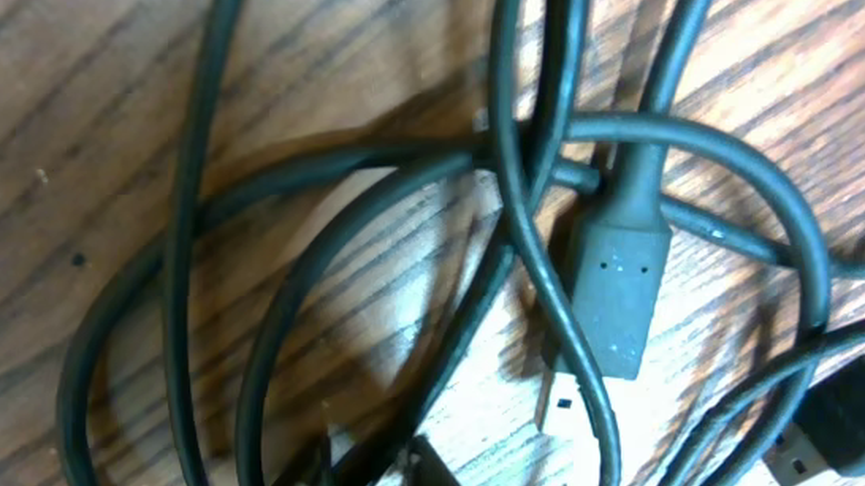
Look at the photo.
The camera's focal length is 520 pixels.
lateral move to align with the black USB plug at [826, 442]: Right 8.9 centimeters.
